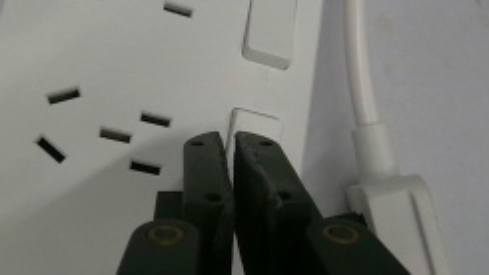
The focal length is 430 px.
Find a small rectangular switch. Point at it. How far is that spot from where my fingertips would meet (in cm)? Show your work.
Where the fingertips would meet: at (236, 173), depth ≈ 11.2 cm
Small rectangular switch: at (270, 32), depth ≈ 12.1 cm
Ahead = object depth − fingertip depth = 12.1 − 11.2 = 0.9 cm
Right of the fingertips ≈ 1.0 cm
Down from the fingertips ≈ -3.9 cm
Straight-line distance = √(ahead² + right² + down²) = √(0.9² + 1.0² + (-3.9)²) = 4.1 cm
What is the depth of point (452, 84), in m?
0.163
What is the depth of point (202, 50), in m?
0.117
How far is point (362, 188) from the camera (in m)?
0.124
